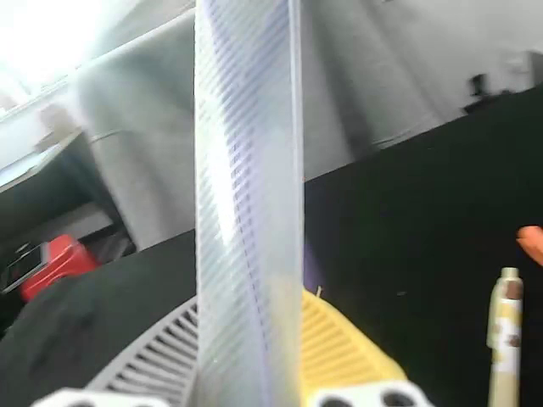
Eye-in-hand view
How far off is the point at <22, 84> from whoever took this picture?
About 2105 mm from the camera.

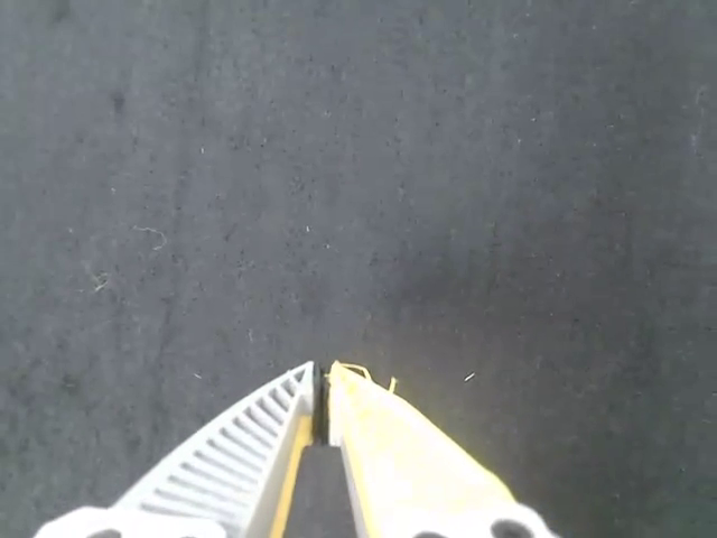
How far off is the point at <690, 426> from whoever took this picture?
About 182 mm from the camera.

